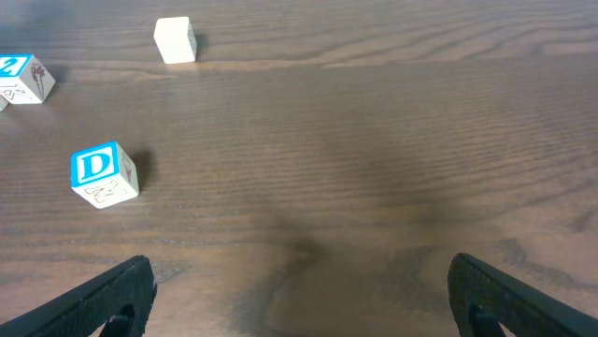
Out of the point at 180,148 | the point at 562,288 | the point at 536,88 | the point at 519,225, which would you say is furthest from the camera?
the point at 536,88

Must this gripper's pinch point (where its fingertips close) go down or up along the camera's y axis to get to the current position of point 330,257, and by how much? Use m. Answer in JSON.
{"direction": "down", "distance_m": 0.023}

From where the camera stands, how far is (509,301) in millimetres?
66

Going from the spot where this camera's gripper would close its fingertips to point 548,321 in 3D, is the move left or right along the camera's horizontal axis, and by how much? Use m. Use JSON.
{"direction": "right", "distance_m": 0.049}

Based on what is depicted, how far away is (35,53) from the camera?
30.6 centimetres

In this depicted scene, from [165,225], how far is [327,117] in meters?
0.150

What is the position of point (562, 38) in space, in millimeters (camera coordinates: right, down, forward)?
(279, -134, 315)

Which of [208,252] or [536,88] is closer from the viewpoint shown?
[208,252]

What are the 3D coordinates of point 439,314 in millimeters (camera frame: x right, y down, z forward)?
(83, 85, 174)

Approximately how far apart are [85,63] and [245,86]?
0.166 m

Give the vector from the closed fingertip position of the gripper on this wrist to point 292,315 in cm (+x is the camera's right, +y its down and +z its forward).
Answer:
(-0.2, 5.1, 8.0)

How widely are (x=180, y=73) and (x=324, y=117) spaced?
146 millimetres

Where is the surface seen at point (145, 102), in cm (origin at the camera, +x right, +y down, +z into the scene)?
(-13.4, -5.7, 26.7)

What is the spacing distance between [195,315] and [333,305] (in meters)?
0.080

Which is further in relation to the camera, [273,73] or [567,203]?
[273,73]

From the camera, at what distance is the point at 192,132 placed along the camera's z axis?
9.81 inches

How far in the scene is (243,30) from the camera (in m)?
0.325

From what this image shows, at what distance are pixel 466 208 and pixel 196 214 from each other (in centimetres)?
18.8

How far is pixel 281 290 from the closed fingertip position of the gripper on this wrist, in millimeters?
97

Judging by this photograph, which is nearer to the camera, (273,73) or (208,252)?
(208,252)

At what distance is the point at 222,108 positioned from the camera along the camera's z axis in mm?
263

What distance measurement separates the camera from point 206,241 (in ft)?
0.653

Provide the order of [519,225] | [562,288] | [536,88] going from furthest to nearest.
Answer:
1. [536,88]
2. [519,225]
3. [562,288]

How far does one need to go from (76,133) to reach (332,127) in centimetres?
21.2

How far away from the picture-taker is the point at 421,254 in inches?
7.61

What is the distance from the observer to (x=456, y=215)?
0.208 metres

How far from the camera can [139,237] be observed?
201 millimetres
